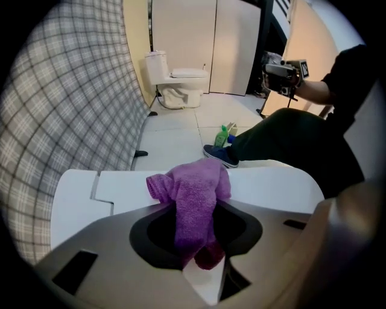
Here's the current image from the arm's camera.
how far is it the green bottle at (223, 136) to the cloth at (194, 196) approx 23.6 inches
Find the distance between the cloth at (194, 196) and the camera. I'd say 3.4 inches.
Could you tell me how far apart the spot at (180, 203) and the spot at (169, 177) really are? The distance is about 1.5 inches.
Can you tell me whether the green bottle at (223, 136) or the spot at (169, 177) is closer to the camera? The spot at (169, 177) is in front.
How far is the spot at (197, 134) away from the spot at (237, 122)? Somewhere around 21.5 inches.
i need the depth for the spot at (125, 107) I'd estimate 20.3 inches.
